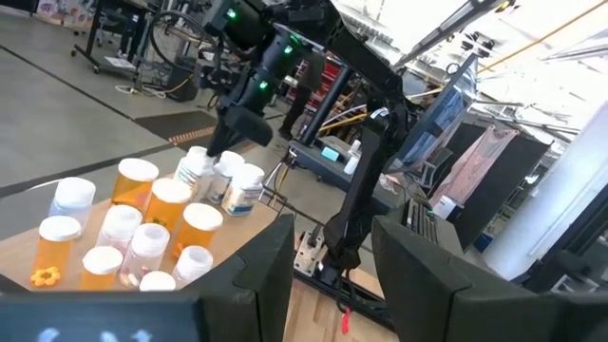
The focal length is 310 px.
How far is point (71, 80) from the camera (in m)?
3.140
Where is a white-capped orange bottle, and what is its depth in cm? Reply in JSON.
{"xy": [60, 227], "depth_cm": 26.1}
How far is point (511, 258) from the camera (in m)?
3.454
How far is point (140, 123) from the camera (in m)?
3.028
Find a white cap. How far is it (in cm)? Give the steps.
Location: (102, 260)
Edge pixels: (102, 246), (102, 275)
Size in the image = 275 - 246 = 29 px
Physical size ≈ 2.4 cm
Depth = focal length × physical size / size in the image = 310 × 2.4 / 29 = 25.7 cm
